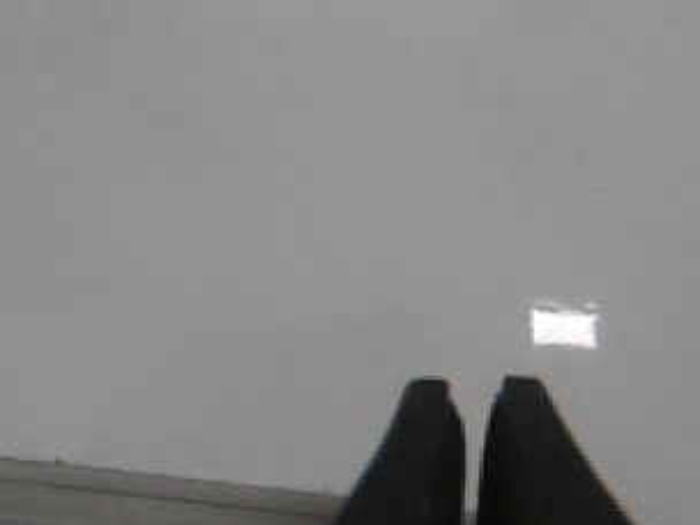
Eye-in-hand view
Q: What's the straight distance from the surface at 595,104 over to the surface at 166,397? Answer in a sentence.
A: The surface at 595,104 and the surface at 166,397 are 2.7 inches apart.
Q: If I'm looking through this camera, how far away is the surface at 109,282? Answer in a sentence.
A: The camera is separated from the surface at 109,282 by 6.2 inches.
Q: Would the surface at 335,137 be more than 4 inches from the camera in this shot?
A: yep
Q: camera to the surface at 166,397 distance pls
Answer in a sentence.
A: The surface at 166,397 appears at a camera distance of 6.1 inches.
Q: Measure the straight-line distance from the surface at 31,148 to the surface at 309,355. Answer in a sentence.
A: The Euclidean distance from the surface at 31,148 to the surface at 309,355 measures 1.9 inches.
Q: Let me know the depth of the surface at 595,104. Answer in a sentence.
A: Relative to the camera, the surface at 595,104 sits at a depth of 6.0 inches.
